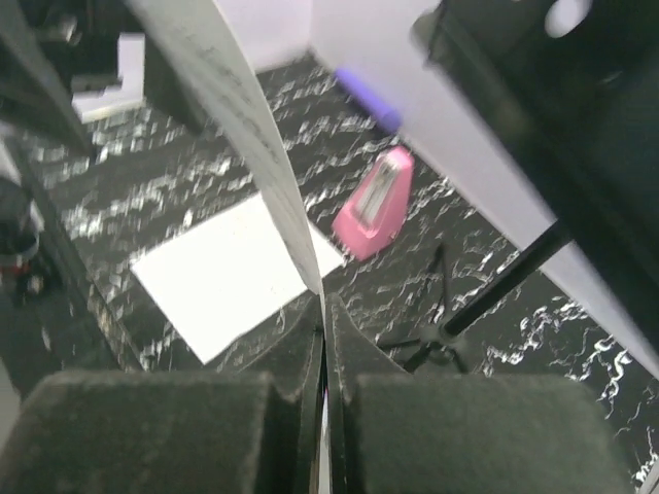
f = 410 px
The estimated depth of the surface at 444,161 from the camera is 90.1 centimeters.
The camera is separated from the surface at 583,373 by 70.1 centimeters.
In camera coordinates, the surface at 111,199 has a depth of 71.5 centimeters.
